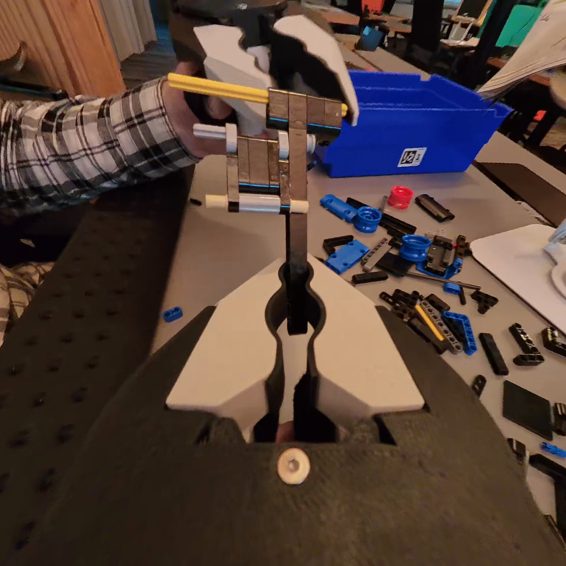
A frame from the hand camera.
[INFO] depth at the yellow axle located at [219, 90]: 11.0 cm.
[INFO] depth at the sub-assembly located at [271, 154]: 11.0 cm.
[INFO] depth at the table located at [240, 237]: 31.9 cm.
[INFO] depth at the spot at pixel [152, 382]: 7.0 cm.
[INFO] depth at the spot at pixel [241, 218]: 34.3 cm.
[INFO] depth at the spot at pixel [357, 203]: 36.5 cm.
